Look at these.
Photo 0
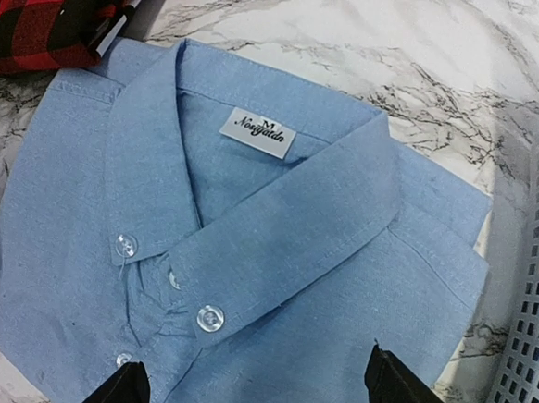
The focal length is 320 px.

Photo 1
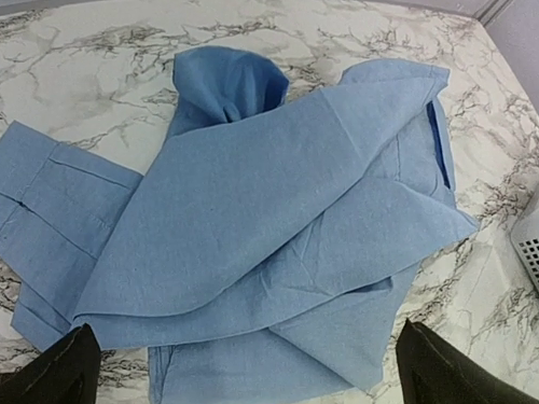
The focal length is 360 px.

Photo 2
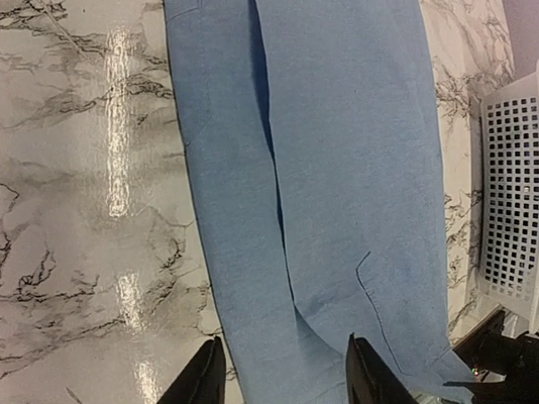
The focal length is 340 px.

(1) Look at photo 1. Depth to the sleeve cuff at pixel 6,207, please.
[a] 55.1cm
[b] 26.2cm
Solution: b
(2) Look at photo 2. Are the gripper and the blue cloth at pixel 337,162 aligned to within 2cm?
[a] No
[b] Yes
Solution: a
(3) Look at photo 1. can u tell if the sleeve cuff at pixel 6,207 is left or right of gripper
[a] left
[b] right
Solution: a
